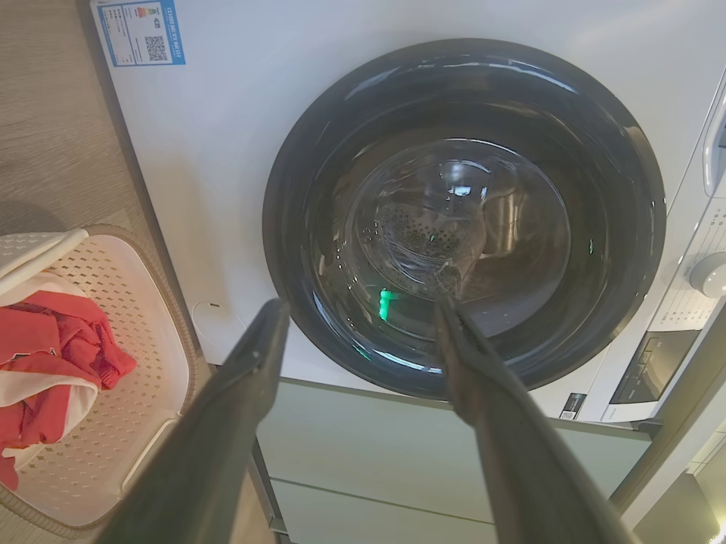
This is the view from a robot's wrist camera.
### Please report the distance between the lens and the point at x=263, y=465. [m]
approximately 0.969 m

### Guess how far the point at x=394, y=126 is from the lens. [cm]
approximately 40.1 cm

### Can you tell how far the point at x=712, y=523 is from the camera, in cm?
approximately 110.5 cm

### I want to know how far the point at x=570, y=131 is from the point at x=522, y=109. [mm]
approximately 51 mm

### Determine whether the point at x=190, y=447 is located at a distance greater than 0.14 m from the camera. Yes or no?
no

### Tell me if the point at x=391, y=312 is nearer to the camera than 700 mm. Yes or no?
yes

